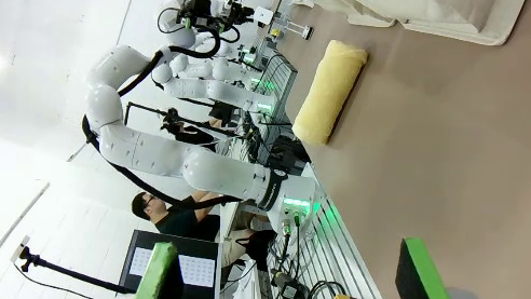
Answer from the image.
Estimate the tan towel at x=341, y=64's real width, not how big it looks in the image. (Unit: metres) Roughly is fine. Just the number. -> 0.07
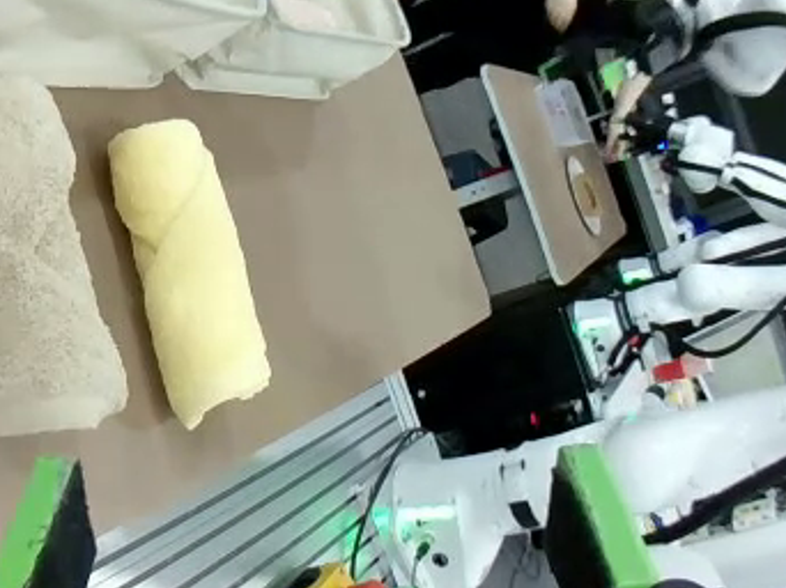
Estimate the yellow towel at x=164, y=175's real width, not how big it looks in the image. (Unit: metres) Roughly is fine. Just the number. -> 0.07
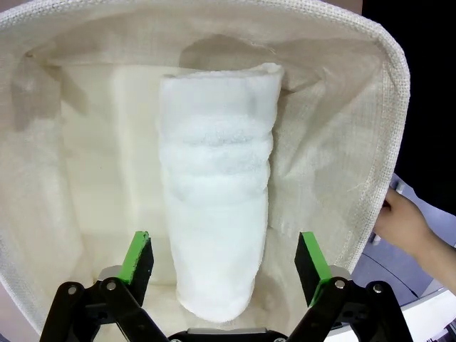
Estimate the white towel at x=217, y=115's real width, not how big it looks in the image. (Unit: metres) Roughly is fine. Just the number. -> 0.07
